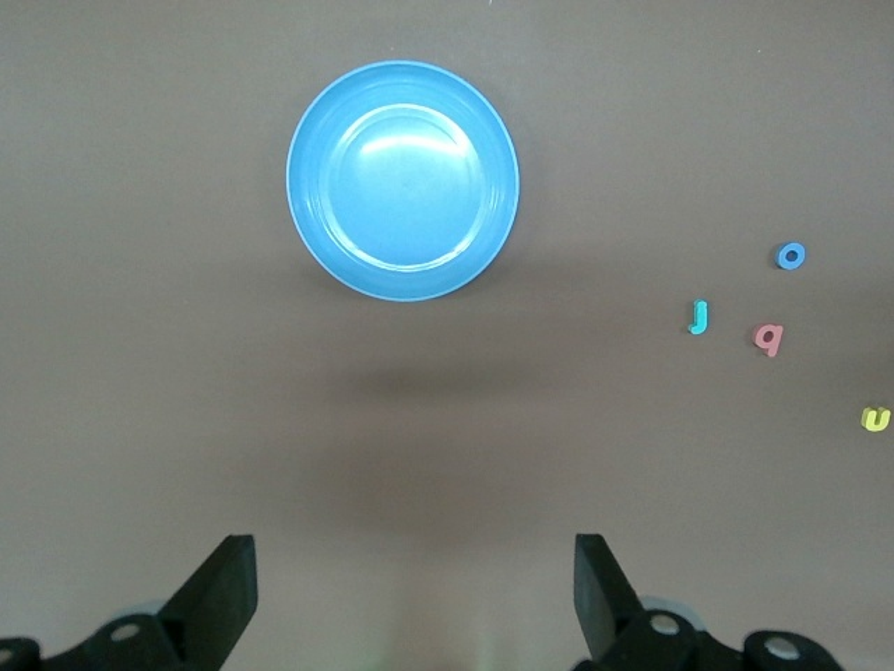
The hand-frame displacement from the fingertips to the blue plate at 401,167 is 3.4 centimetres to the left, 18.7 centimetres up and 32.8 centimetres forward.
